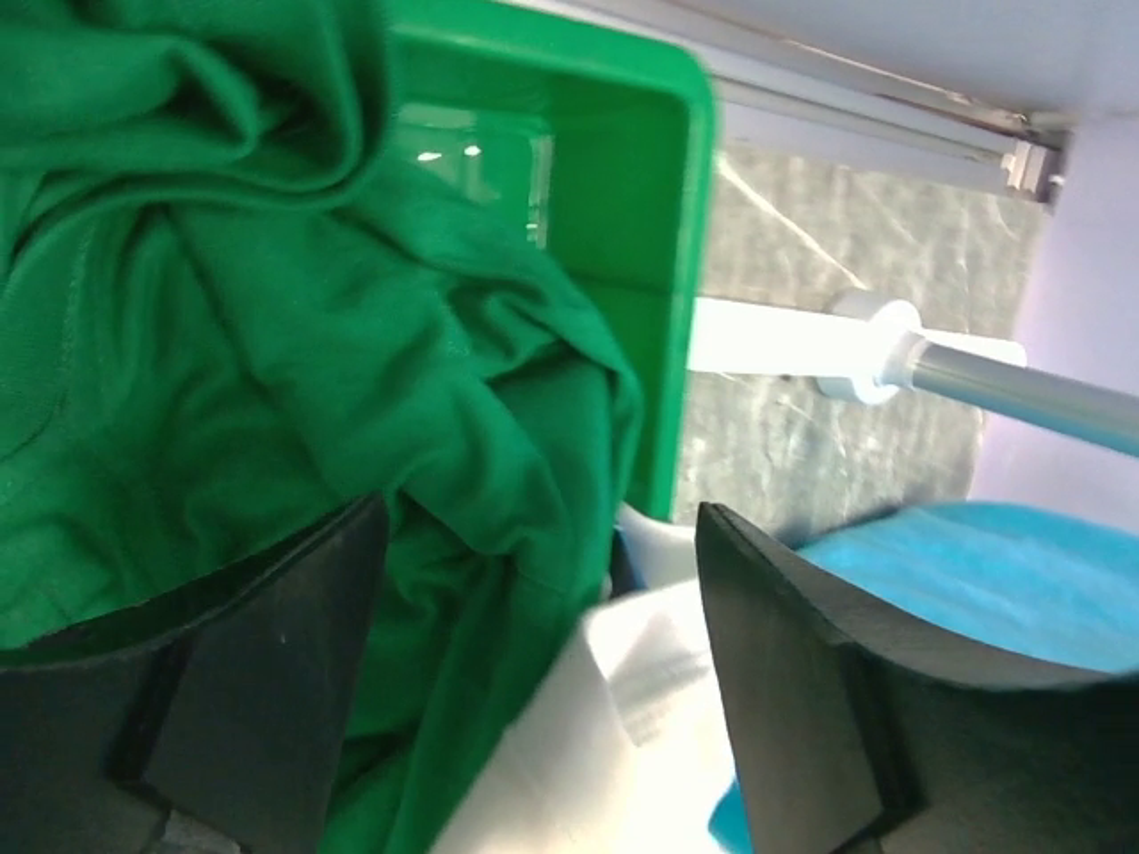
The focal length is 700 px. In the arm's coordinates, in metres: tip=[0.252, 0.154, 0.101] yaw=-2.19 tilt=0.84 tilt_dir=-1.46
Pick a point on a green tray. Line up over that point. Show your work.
Green tray: at (572, 125)
Spot straight below the gripper: (521, 503)
Error right in the image ≈ 0.068 m
Error up in the image ≈ 0.082 m
Image right, in the arm's axes = (cos(yaw), sin(yaw)) = (cos(-2.19), sin(-2.19)) = (-0.580, -0.814)
Image up, in the arm's axes = (-sin(yaw), cos(yaw)) = (0.814, -0.580)
Move = error right × image right + error up × image up = 0.068 × (-0.580, -0.814) + 0.082 × (0.814, -0.580) = (0.027, -0.103) m
New position = tip + move = (0.252, 0.154) + (0.027, -0.103) = (0.279, 0.051) m
Distance to move = √(0.027² + (-0.103)²) = 0.106 m
Lined up to begin with (within 0.02 m)? 0.106 ≥ 0.02, so no
